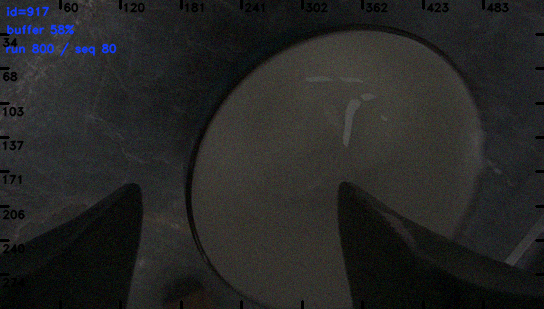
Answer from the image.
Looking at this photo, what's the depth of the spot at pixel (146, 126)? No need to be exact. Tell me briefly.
Approximately 19 centimetres.
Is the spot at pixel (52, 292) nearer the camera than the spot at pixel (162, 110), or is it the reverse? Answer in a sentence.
The spot at pixel (52, 292) is closest.
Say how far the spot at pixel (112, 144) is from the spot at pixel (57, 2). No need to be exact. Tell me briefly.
6 centimetres
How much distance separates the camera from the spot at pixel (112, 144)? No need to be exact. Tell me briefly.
Roughly 19 centimetres.
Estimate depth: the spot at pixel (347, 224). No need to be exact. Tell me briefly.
14 centimetres from the camera.
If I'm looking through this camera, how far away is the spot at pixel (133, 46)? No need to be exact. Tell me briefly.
Maybe 18 centimetres.
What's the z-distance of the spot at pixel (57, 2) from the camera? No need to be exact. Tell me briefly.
17 centimetres.
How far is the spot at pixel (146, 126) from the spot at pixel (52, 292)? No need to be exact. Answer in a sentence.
It comes to 12 centimetres.
